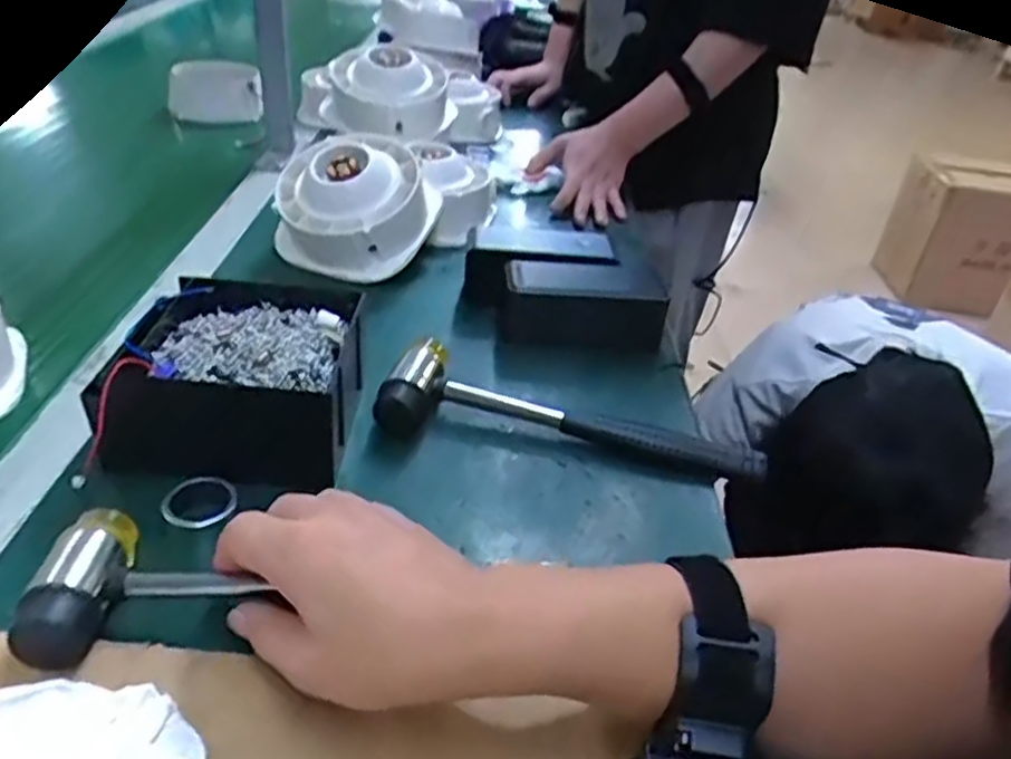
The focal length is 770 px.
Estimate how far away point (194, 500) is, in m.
0.417
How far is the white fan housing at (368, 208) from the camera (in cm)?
70.6
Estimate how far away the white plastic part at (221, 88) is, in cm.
102.7
